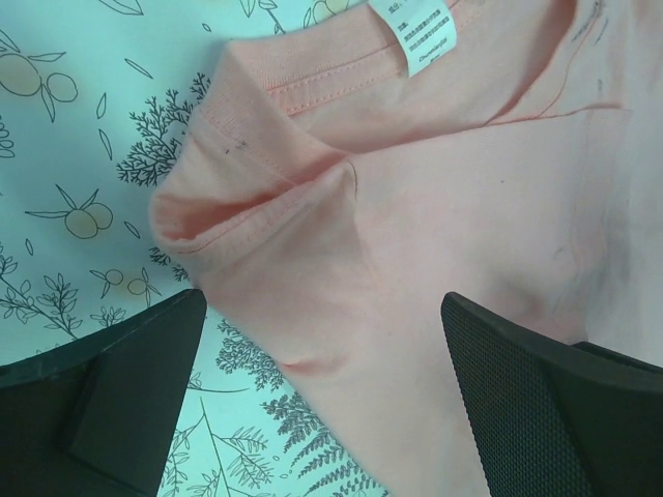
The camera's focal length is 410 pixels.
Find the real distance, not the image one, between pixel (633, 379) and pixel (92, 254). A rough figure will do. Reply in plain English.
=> As the crow flies, pixel (633, 379) to pixel (92, 254) is 6 inches.
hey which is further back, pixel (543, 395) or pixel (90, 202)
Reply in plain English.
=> Of pixel (543, 395) and pixel (90, 202), the camera is farther from pixel (90, 202).
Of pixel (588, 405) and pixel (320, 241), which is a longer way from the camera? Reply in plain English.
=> Comparing pixel (320, 241) and pixel (588, 405), the more distant object is pixel (320, 241).
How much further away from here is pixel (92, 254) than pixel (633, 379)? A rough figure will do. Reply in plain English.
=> The extra depth of pixel (92, 254) over pixel (633, 379) is 3 inches.
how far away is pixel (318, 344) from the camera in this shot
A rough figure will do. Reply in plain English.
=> The image puts pixel (318, 344) at a depth of 8 inches.
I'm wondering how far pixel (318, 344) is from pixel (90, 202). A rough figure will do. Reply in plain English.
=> Between pixel (90, 202) and pixel (318, 344), the distance is 4 inches.
